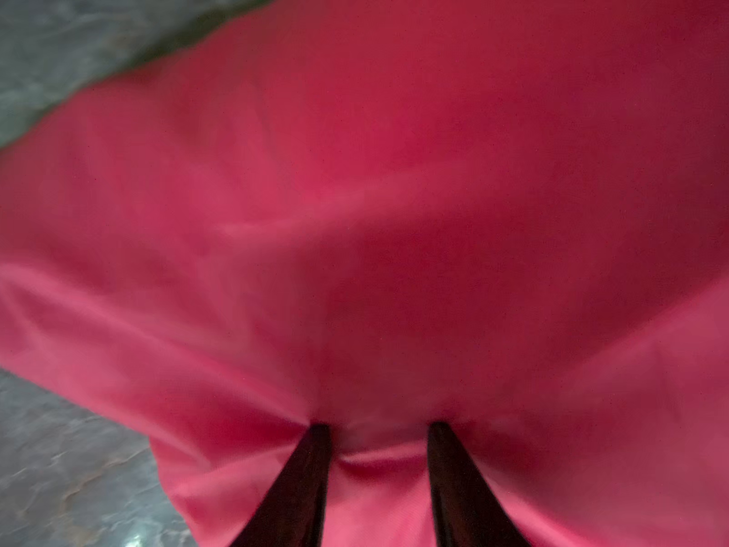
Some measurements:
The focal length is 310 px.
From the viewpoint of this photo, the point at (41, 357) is 92 millimeters away.
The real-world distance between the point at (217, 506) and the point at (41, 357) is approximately 69 millimeters.
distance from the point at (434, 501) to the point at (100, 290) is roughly 104 millimeters
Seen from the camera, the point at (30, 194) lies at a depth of 78 millimeters.
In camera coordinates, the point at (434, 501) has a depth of 84 millimeters.
